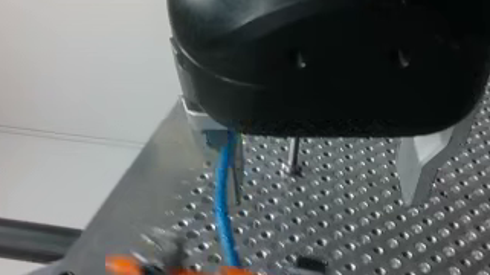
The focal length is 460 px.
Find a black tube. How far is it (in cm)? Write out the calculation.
Pixel: (0, 237)
Edges: (15, 259), (20, 221)
Size in pixels = sqrt((20 - 15)^2 + (259 - 221)^2) = 38 px
Real size ≈ 2.9 cm
Distance from the camera = focal length * real size / size in pixels = 460 * 2.9 / 38 = 35.1 cm
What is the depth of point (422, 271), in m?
0.320
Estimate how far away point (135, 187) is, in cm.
36.4
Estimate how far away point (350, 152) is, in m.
0.438
